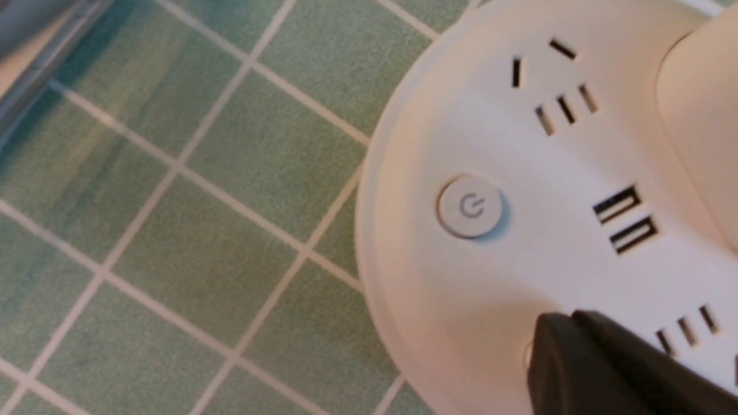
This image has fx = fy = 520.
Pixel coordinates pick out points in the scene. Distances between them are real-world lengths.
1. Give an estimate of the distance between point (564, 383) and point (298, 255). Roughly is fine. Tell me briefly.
Best guess: 9 cm.
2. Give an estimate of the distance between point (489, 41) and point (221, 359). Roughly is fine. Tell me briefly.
Best guess: 12 cm.
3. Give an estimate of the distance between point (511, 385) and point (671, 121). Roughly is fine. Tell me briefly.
Best guess: 8 cm.
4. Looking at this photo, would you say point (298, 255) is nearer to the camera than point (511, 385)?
no
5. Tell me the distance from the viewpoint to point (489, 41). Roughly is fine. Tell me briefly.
14 cm, roughly.
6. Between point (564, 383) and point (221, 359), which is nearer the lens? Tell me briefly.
I'd say point (564, 383).
